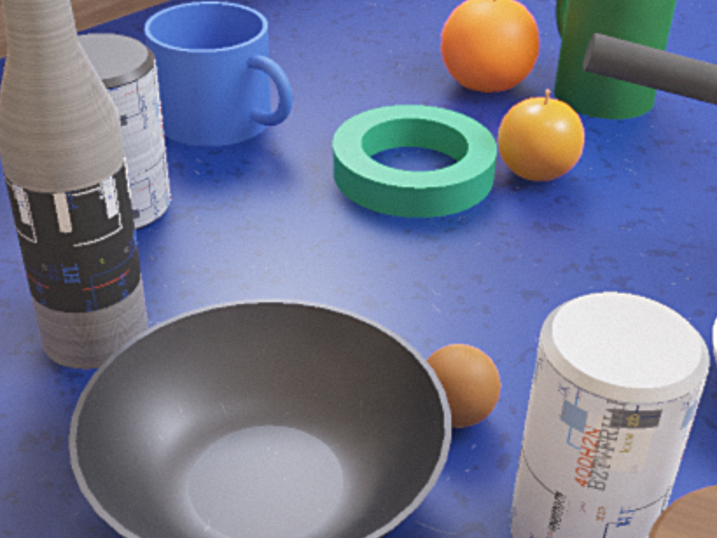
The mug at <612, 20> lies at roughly 762 millimetres from the camera.
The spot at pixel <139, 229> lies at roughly 674 millimetres from the camera.
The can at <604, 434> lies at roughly 395 millimetres from the camera.
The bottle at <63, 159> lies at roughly 487 millimetres from the camera.
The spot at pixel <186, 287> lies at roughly 626 millimetres from the camera.
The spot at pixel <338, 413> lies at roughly 528 millimetres from the camera.
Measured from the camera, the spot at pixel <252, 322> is 539 millimetres away.
